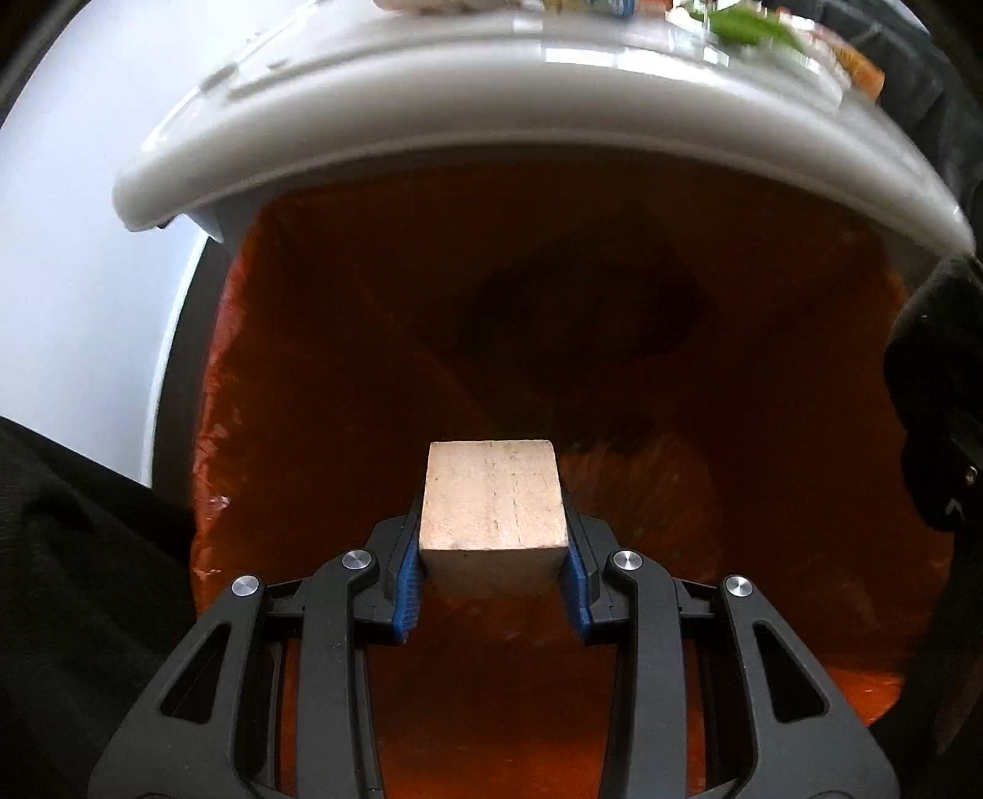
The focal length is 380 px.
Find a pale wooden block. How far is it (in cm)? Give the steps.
Pixel: (493, 525)
Edge pixels: (421, 520), (565, 518)
Size in pixels = sqrt((565 - 421)^2 + (520 - 518)^2) = 144 px
Real size: about 3.5 cm
Depth = focal length * real size / size in pixels = 380 * 3.5 / 144 = 9.2 cm
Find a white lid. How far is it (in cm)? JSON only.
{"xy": [499, 76], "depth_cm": 8.2}
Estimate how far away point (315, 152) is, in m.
0.095
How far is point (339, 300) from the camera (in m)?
0.175
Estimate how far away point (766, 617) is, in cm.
5.1
